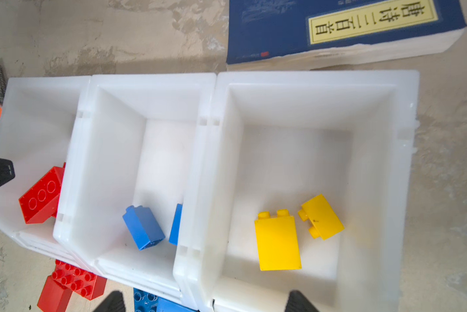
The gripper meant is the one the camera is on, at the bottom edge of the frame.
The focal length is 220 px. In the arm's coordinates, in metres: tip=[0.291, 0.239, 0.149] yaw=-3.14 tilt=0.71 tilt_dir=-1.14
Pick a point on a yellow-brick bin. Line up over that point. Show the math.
Yellow-brick bin: at (378, 190)
Where the gripper would land: (248, 258)
Error right in the image ≈ 0.089 m
Error up in the image ≈ 0.050 m
Image right, in the arm's axes = (cos(yaw), sin(yaw)) = (cos(-3.14), sin(-3.14)) = (-1.000, -0.002)
Image up, in the arm's axes = (-sin(yaw), cos(yaw)) = (0.002, -1.000)
Move = error right * image right + error up * image up = 0.089 * (-1.000, -0.002) + 0.050 * (0.002, -1.000) = (-0.089, -0.050) m
Goal = tip + move = (0.291, 0.239) + (-0.089, -0.050) = (0.202, 0.189) m
Distance to move = sqrt((-0.089)^2 + (-0.050)^2) = 0.102 m
Lined up to begin with (within 0.02 m)? 0.102 >= 0.02, so no
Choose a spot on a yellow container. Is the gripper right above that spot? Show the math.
Yellow container: at (405, 98)
Where the gripper would land: (248, 258)
Error right in the image ≈ 0.103 m
Error up in the image ≈ 0.098 m
Image right, in the arm's axes = (cos(yaw), sin(yaw)) = (cos(-3.14), sin(-3.14)) = (-1.000, -0.002)
Image up, in the arm's axes = (-sin(yaw), cos(yaw)) = (0.002, -1.000)
Move = error right * image right + error up * image up = 0.103 * (-1.000, -0.002) + 0.098 * (0.002, -1.000) = (-0.103, -0.098) m
Goal = tip + move = (0.291, 0.239) + (-0.103, -0.098) = (0.188, 0.141) m
Distance to move = sqrt((-0.103)^2 + (-0.098)^2) = 0.142 m
Lined up (within 0.02 m)? 0.142 >= 0.02, so no
